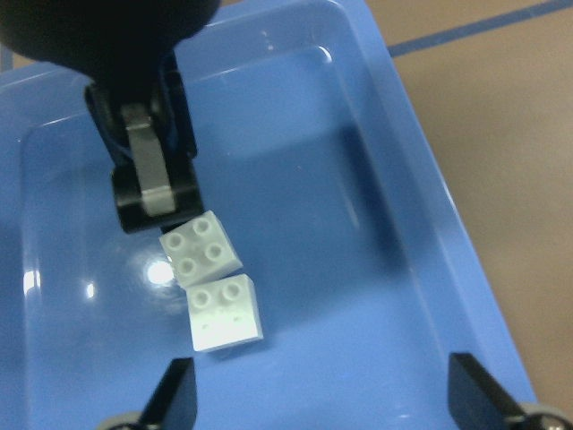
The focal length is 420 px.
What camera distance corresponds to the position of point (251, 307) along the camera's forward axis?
208 millimetres

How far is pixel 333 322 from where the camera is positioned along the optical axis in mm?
220

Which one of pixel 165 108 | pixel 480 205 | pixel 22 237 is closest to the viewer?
pixel 165 108

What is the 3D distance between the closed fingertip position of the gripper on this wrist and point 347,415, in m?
0.063

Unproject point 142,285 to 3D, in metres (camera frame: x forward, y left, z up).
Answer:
(0.238, 0.083, -0.040)

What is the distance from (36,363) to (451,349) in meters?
0.222

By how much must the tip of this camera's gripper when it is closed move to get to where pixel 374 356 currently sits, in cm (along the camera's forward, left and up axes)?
(5.2, -3.2, -1.5)

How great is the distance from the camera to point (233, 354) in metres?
0.220

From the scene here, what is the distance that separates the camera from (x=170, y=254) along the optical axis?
0.220 metres

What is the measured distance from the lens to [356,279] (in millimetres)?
226

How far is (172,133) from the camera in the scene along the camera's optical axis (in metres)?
0.148

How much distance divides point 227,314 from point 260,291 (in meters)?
0.029

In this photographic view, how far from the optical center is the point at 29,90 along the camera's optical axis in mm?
268

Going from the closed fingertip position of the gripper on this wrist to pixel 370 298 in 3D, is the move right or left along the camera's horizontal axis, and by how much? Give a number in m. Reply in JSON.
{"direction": "right", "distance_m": 0.032}

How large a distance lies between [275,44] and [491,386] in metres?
0.236

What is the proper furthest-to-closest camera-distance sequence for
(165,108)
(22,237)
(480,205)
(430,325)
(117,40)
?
1. (22,237)
2. (480,205)
3. (430,325)
4. (165,108)
5. (117,40)

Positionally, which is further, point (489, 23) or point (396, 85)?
point (489, 23)

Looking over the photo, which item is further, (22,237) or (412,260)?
(22,237)

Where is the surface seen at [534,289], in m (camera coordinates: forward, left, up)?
(0.215, -0.127, -0.039)

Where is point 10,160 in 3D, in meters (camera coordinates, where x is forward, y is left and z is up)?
(0.271, 0.182, 0.035)

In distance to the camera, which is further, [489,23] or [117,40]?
[489,23]

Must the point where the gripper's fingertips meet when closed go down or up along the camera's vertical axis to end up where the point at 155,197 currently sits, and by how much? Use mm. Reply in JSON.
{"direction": "up", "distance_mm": 64}

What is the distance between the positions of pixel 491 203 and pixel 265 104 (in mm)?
149

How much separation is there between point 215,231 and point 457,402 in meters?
0.139

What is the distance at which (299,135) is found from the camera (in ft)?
0.852

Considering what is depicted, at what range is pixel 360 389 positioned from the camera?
208 millimetres

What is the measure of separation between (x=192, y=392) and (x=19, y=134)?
0.233 metres
